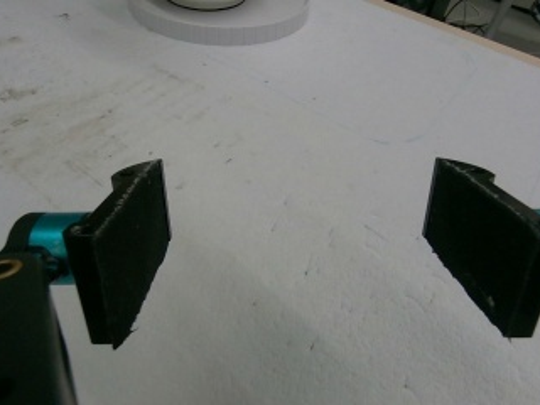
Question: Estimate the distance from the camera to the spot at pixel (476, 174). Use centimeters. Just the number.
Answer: 9.4

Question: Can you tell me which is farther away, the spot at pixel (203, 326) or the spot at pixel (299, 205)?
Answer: spot at pixel (299, 205)

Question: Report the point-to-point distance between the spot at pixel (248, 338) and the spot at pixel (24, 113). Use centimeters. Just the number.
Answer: 19.2

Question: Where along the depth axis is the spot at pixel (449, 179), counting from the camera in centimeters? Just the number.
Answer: 9.9

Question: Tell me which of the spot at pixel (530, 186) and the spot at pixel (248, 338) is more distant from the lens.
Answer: spot at pixel (530, 186)

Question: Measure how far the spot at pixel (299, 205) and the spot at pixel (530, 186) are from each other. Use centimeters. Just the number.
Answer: 14.2

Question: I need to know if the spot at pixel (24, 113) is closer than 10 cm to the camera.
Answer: No

